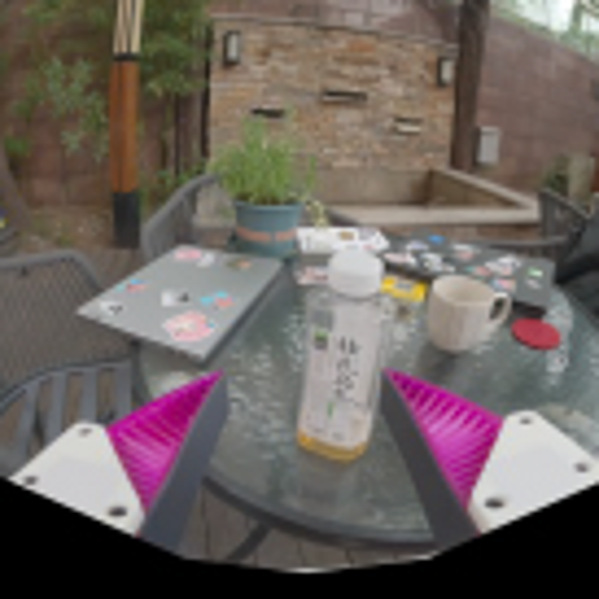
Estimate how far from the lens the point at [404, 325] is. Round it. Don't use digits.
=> two feet
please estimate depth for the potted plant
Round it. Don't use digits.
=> two feet
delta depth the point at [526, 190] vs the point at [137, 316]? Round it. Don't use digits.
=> twelve feet
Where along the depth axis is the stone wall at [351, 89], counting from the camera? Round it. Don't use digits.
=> eleven feet
